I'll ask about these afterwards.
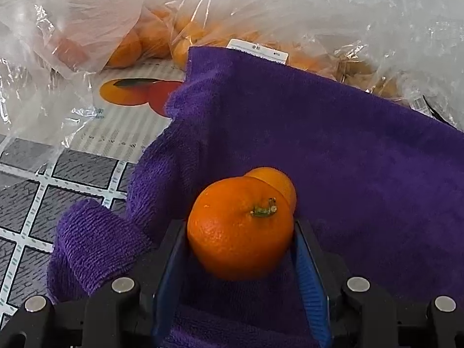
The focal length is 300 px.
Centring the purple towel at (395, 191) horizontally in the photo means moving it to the left.
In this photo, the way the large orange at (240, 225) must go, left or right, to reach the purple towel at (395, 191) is right.
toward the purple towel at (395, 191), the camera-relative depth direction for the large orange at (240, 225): farther
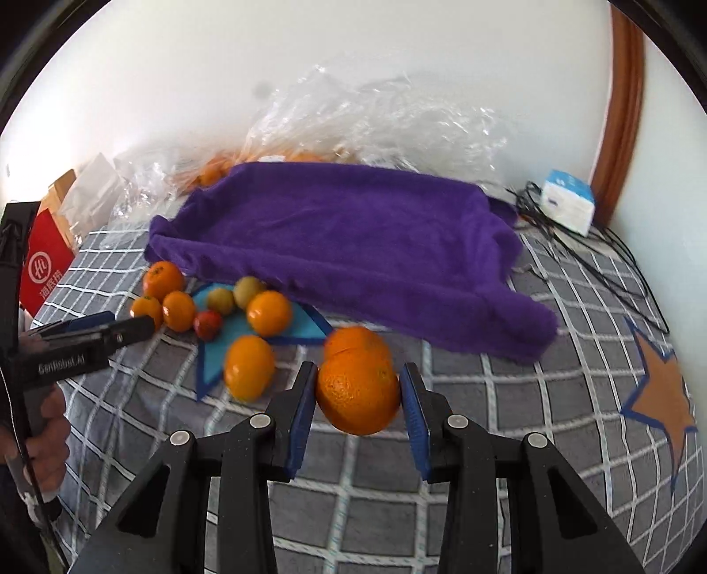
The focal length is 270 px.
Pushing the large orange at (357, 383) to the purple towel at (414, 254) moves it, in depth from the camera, farther
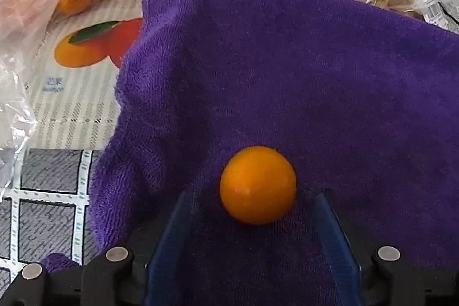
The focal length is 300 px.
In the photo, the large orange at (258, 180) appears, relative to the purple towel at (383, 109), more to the left.
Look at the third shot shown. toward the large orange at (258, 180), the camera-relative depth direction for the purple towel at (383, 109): closer
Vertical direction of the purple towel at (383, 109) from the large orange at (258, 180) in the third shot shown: up
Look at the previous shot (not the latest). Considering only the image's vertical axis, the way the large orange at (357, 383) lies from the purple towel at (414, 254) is down.
